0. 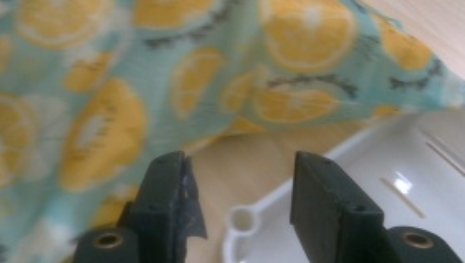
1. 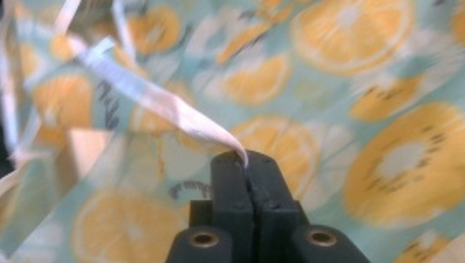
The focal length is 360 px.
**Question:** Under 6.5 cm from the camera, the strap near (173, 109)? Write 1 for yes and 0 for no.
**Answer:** 0

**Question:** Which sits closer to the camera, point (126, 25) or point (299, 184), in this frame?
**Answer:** Point (299, 184).

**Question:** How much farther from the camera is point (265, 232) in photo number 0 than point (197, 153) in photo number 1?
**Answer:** 6.1 cm.

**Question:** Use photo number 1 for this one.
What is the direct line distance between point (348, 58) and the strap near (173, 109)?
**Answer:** 10.0 cm.

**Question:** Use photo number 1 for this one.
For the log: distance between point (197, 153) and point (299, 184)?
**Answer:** 5.7 cm.

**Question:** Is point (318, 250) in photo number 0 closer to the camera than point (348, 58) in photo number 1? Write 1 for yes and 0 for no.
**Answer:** 1

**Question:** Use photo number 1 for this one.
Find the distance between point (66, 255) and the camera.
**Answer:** 15.9 cm.

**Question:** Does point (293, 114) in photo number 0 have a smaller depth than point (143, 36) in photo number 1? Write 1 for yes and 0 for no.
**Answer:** 1

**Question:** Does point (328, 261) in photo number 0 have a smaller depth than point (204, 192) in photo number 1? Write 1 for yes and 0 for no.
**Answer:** 1

